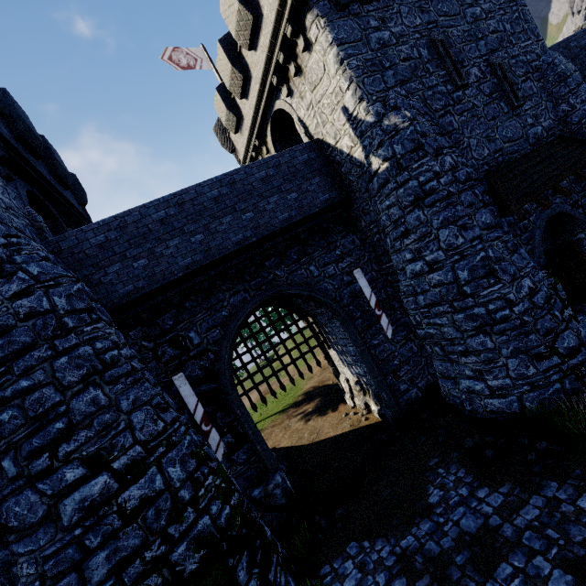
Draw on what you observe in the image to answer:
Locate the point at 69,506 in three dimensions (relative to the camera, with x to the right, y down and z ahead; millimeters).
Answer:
(-3817, 3646, 4996)

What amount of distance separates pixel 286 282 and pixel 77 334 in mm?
6456

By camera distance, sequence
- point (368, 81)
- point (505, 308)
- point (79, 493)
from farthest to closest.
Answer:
1. point (368, 81)
2. point (505, 308)
3. point (79, 493)

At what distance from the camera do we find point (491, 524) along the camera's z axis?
621cm

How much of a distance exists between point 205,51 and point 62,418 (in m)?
20.2

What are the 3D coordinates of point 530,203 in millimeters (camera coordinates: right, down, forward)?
(8394, -3154, 10352)

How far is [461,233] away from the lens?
8406mm

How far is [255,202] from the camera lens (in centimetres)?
1032

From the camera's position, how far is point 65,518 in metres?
4.97

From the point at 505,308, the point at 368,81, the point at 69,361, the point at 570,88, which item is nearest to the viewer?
the point at 69,361

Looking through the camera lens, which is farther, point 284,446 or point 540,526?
point 284,446

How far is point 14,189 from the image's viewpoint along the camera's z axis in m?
8.72

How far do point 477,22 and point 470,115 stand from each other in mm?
3997

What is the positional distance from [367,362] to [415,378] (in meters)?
2.37

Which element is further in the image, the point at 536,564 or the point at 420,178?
the point at 420,178

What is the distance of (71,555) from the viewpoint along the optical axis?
489 cm

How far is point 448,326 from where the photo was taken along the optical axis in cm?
917

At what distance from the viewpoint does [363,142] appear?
961 cm

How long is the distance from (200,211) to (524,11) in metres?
15.0

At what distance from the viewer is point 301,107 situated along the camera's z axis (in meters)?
11.4

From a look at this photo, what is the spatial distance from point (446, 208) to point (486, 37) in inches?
306

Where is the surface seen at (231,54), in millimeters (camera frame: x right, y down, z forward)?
(-2625, -10131, 12445)

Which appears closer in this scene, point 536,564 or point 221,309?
point 536,564
